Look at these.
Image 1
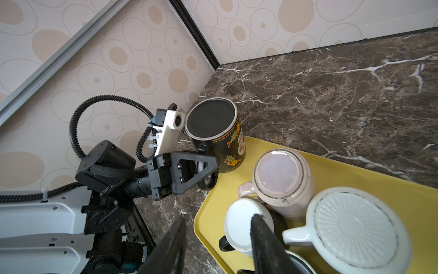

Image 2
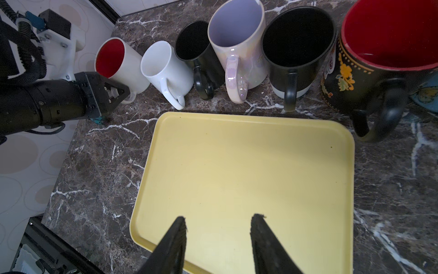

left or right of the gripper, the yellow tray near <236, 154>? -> Hmm, right.
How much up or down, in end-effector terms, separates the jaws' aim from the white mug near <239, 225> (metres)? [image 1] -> Go 0.132 m down.
